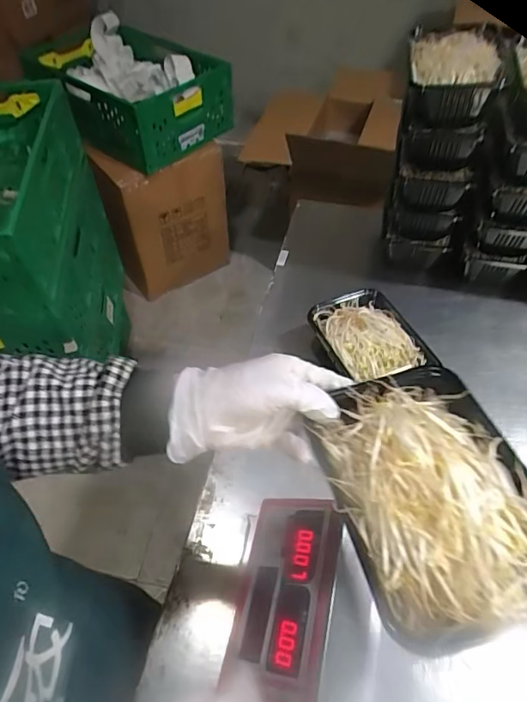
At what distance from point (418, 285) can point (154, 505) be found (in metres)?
1.031

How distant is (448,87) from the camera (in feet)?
1.891

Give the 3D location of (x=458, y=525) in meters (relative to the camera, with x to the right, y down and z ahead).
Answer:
(0.111, 0.100, 0.273)

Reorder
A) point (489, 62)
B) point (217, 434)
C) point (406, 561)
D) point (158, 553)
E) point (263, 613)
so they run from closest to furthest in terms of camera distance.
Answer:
point (406, 561) → point (217, 434) → point (263, 613) → point (489, 62) → point (158, 553)

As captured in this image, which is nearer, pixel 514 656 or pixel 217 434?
pixel 217 434

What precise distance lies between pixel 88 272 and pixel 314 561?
1050 mm

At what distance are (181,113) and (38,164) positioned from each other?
0.508m

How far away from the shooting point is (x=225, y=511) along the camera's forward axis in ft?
1.876

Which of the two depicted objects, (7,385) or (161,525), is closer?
(7,385)

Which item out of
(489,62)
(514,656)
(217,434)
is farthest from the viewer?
(489,62)

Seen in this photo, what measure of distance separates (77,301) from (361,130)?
1.204 m

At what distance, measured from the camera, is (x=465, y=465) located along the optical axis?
30.3 cm

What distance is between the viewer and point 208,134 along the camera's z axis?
154.1 centimetres

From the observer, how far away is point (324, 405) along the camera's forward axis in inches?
13.68

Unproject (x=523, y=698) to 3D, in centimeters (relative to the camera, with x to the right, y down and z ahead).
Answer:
(20.6, 27.6, 37.8)

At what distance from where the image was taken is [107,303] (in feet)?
4.593

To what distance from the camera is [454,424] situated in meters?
0.332

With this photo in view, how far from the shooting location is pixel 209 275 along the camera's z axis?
200.9 cm

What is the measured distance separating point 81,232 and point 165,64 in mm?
732

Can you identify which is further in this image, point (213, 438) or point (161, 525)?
point (161, 525)

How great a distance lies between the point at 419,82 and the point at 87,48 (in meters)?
1.615

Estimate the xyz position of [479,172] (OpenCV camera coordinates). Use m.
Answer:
(0.303, -0.250, 0.672)

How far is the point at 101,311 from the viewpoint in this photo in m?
1.325
